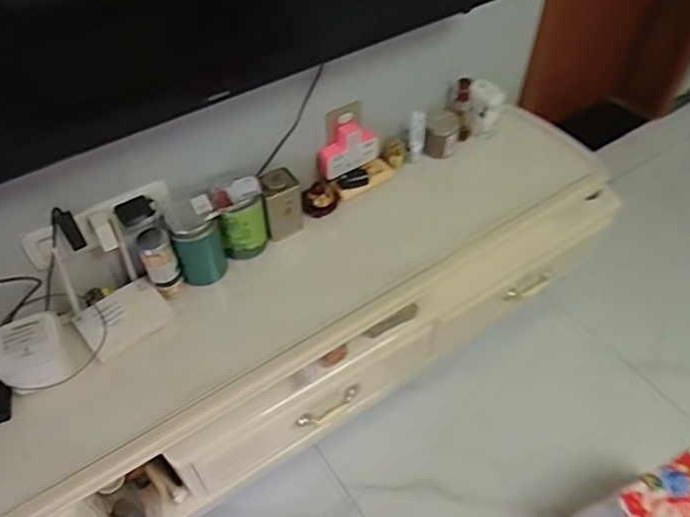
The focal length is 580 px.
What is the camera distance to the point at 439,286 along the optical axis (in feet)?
4.03

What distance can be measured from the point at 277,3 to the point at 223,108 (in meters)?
0.18

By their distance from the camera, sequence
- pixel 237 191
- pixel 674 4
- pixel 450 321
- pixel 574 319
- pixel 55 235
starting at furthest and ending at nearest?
pixel 674 4
pixel 574 319
pixel 450 321
pixel 237 191
pixel 55 235

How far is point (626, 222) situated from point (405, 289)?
3.773 feet

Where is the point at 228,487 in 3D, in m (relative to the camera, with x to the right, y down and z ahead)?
(-0.240, 0.470, 1.185)

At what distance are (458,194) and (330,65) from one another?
450 mm

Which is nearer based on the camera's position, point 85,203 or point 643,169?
point 85,203

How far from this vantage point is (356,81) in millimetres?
1177

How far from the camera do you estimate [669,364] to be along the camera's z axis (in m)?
1.58

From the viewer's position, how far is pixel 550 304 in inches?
65.40

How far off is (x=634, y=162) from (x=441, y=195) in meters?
1.14

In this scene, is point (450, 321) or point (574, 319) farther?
point (574, 319)

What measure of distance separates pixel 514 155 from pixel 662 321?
690 millimetres

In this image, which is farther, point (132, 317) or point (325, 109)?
point (325, 109)

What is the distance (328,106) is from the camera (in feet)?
3.87

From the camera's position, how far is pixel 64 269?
1016 mm

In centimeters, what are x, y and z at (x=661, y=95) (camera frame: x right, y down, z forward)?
(116.6, -60.2, 215.4)

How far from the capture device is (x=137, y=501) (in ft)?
3.58

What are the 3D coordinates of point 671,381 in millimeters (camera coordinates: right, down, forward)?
(862, 326, 1544)

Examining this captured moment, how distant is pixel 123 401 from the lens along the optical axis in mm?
968

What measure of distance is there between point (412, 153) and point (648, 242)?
3.306 feet

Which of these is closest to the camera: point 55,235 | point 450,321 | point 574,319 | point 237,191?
point 55,235

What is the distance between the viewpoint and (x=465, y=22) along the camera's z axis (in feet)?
3.97
